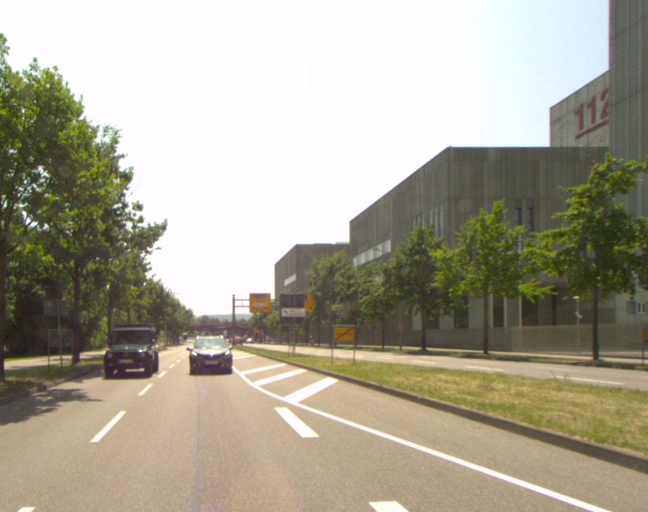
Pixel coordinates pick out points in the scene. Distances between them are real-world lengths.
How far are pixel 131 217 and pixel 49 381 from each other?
12.1m

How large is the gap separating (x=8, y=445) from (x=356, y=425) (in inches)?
232

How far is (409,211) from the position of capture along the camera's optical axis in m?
71.9

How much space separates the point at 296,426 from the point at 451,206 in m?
54.4

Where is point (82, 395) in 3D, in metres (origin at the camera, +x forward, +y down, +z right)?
(13.16, 3.85, -6.78)

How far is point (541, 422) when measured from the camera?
28.3ft

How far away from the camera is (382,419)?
9.80 metres

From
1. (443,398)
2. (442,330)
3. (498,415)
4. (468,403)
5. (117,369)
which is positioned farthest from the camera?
(442,330)

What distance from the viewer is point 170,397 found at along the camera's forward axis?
12.8 metres

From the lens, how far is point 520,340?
47507mm

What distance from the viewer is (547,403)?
10492 mm

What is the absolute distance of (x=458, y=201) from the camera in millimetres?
61394

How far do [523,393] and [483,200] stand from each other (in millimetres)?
51299

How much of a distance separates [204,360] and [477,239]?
2471 centimetres

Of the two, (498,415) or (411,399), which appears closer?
(498,415)

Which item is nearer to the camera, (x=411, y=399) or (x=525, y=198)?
(x=411, y=399)

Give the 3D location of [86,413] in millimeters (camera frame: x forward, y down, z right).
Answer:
(9875, 3293, -5030)

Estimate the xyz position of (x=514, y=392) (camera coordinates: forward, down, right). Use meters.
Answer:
(12.88, 3.21, 4.19)

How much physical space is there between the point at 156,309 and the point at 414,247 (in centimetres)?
3274

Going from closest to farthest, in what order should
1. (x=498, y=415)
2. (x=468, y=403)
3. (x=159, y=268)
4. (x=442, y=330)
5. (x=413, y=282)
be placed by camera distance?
1. (x=498, y=415)
2. (x=468, y=403)
3. (x=159, y=268)
4. (x=413, y=282)
5. (x=442, y=330)

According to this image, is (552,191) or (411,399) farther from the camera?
(552,191)

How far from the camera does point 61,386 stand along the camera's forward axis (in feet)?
49.7

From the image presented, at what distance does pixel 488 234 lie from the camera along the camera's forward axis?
125ft
